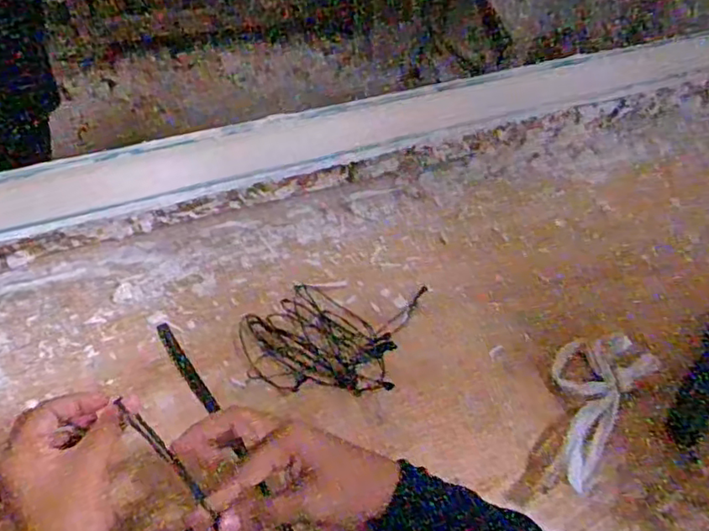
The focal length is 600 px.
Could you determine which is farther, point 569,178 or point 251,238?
point 569,178

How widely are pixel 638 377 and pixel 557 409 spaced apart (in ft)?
0.279

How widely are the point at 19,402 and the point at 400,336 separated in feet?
1.118

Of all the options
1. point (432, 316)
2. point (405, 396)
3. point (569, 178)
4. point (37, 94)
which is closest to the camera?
point (405, 396)

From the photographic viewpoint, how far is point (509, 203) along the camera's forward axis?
731 millimetres

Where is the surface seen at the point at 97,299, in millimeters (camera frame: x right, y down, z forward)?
(-253, 34, 589)

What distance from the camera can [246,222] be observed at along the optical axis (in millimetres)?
681

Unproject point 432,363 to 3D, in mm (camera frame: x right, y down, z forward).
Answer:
(74, 93, 566)

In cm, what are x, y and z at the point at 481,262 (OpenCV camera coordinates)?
(14.0, -0.3, 65.7)

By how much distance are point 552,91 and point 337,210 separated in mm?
349

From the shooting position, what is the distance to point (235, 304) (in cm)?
59.3

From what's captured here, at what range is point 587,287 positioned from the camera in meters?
0.613

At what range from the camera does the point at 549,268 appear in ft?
2.147

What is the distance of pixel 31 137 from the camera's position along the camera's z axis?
1.062 meters

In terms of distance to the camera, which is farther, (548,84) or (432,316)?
(548,84)

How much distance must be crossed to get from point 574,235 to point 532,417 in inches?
9.93

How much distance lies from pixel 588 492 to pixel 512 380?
0.115 m

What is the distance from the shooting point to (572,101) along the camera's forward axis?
2.645 feet

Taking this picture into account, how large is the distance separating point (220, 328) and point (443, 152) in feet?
1.176

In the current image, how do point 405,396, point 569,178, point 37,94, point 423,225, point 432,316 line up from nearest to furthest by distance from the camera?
1. point 405,396
2. point 432,316
3. point 423,225
4. point 569,178
5. point 37,94

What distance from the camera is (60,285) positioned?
1.968 ft

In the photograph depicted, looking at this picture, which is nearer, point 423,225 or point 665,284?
point 665,284

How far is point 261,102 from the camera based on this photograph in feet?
3.544
